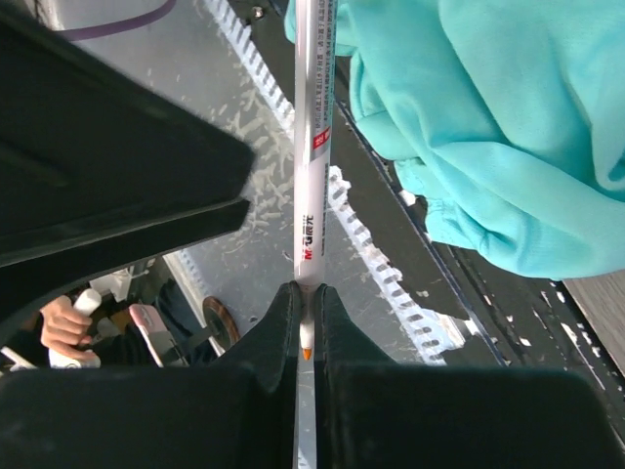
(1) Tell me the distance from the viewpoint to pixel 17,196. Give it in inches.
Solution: 3.1 inches.
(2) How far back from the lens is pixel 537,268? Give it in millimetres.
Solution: 187 millimetres.
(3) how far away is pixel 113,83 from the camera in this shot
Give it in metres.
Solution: 0.083 metres.
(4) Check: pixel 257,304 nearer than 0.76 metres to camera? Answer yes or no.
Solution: Yes.
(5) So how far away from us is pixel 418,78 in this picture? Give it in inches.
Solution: 7.6 inches.
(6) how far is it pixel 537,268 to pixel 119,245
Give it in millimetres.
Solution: 173 millimetres.
